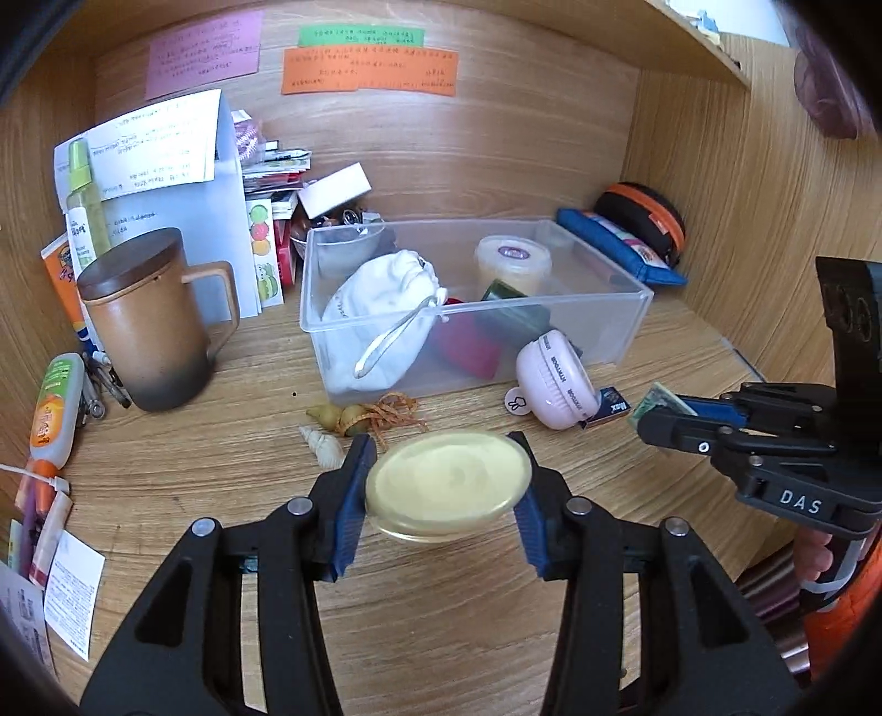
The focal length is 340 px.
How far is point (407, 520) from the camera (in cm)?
8.7
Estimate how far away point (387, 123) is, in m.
0.331
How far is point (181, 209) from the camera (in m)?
0.208
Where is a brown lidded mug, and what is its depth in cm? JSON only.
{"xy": [149, 325], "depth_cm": 15.4}
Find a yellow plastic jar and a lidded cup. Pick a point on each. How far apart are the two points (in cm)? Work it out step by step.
Yellow plastic jar: pixel (448, 483), depth ≈ 9.3 cm
Lidded cup: pixel (513, 262), depth ≈ 26.7 cm
Offset in the image plane ≈ 12.8 cm
Depth offset = 26.7 - 9.3 = 17.4 cm
Total distance = sqrt(offset in the image plane^2 + depth offset^2) = sqrt(12.8^2 + 17.4^2) = 21.6 cm
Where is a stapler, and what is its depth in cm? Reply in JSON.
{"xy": [659, 402], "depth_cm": 15.2}
